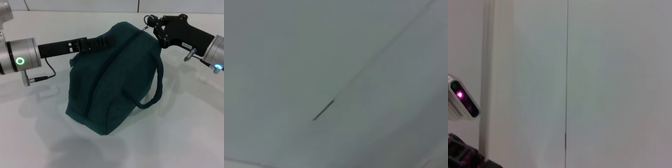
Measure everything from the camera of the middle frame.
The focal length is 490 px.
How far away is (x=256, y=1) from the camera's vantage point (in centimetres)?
44.6

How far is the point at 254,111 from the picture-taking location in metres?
0.583

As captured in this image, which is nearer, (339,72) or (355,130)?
(339,72)

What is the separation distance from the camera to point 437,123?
3.674ft

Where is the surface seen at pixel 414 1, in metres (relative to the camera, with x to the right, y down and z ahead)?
(0.100, -0.106, 0.638)

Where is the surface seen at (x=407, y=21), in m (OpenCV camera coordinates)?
(0.096, -0.083, 0.665)

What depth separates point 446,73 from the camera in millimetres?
908

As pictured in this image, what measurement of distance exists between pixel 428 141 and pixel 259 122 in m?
0.658

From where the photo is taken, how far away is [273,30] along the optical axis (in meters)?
0.493

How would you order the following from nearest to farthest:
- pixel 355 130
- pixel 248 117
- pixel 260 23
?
pixel 260 23, pixel 248 117, pixel 355 130

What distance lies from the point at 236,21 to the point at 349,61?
0.225 meters

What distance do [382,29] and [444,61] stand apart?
25.7 centimetres

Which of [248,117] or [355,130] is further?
[355,130]

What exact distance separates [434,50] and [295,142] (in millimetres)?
270

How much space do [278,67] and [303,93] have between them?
89mm

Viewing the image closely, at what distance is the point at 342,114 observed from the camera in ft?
2.478

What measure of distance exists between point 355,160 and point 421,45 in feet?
0.994

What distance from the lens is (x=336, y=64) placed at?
24.65 inches

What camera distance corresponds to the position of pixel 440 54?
32.39 inches

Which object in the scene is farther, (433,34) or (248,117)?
(433,34)

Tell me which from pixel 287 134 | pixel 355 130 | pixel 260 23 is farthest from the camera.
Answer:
pixel 355 130

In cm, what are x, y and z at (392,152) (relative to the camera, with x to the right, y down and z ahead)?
(12.2, 14.9, 106.2)

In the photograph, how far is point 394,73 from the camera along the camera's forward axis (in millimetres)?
763
